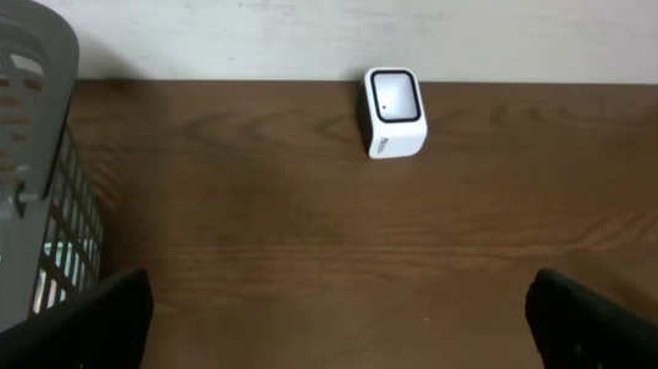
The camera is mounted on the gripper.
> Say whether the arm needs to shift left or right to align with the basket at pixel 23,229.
Left
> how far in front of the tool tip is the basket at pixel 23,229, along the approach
3.7 inches
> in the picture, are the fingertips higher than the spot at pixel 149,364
Yes
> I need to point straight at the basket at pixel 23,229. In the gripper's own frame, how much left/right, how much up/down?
Left 6.4 inches, then down 2.1 inches
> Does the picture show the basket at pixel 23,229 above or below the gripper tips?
Above
